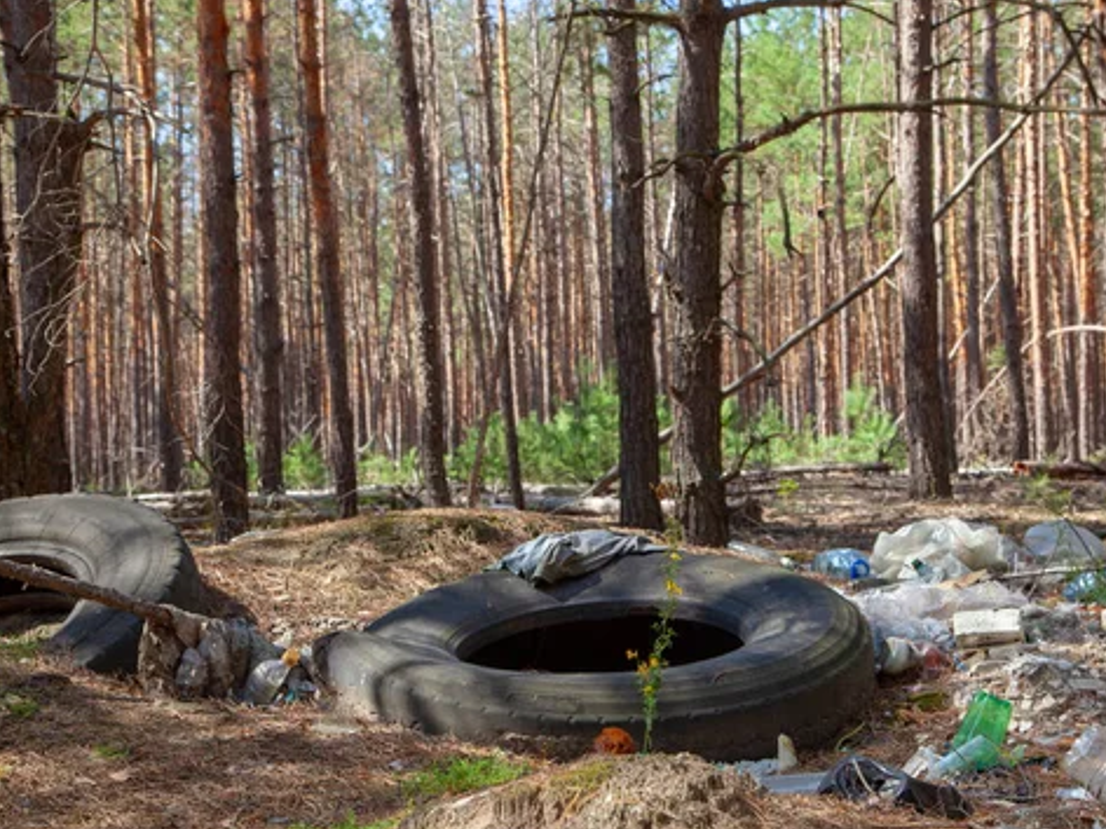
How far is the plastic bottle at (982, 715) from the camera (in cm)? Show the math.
Edges: (952, 747), (1011, 702)
Physical size ≈ 27.7 cm
Size in pixels = √((1011 − 952)² + (747 − 702)²) = 74 px
Focal length ≈ 1200 px
Distance = focal length × physical size / size in pixels = 1200 × 27.7 / 74 = 449.2 cm
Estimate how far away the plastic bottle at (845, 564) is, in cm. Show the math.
Edges: (813, 559), (871, 568)
Physical size ≈ 38.0 cm
Size in pixels = √((871 − 813)² + (568 − 559)²) = 59 px
Distance = focal length × physical size / size in pixels = 1200 × 38.0 / 59 = 772.9 cm
